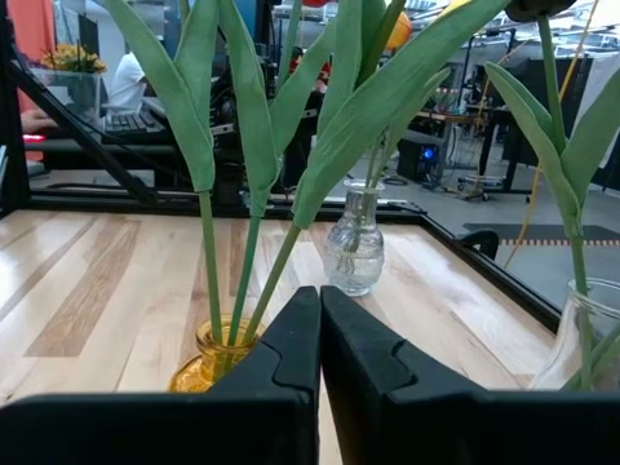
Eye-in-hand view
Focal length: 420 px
[request] Judge whether the point at x=362, y=428 lies more than 3 cm away from the camera. Yes or no?
[reply] yes
[request] Report the depth value at the point at x=323, y=119. Report lengths in centimeters.
[reply] The point at x=323, y=119 sits about 14.3 cm away.
[request] Camera-to-point at x=310, y=315 range? Report lengths in centimeters.
[reply] Roughly 8.5 cm.
[request] I'm trying to figure out if the point at x=96, y=62 or the point at x=128, y=271 is closer to the camera. Which?
[reply] Going with the point at x=128, y=271.
[request] Now determine: the point at x=128, y=163 or the point at x=333, y=306, which is farther from the camera?
[reply] The point at x=128, y=163, I'd say.
